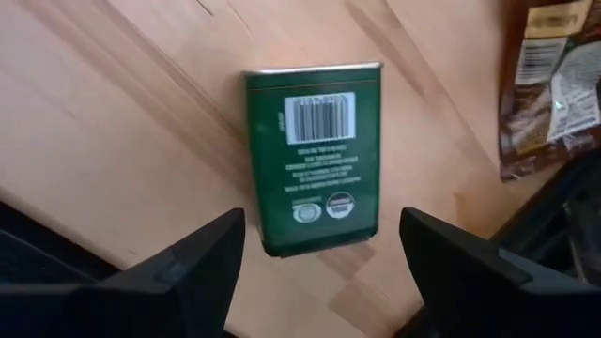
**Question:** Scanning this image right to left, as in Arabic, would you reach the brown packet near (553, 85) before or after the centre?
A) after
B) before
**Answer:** B)

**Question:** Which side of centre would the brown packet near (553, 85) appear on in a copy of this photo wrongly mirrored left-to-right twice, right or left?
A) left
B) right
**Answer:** B)

